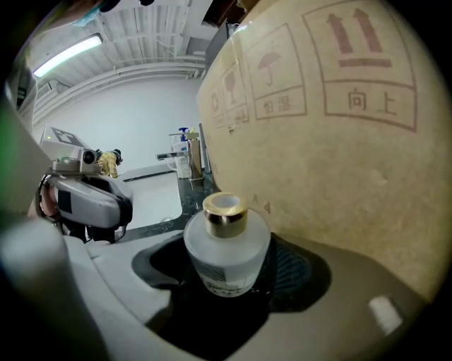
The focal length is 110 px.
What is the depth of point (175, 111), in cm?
168.3
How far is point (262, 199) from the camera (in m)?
0.135
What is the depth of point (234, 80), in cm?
9.5
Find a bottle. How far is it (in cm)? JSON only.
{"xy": [227, 238], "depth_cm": 6.7}
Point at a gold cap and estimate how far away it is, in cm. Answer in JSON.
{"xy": [224, 209], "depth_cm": 6.5}
